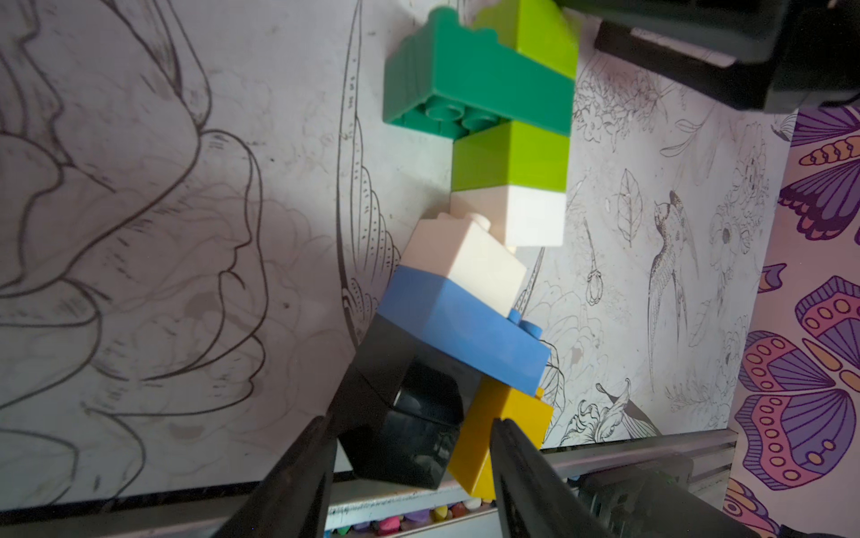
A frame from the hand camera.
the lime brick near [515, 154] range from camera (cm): 10.1
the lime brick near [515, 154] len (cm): 4.3
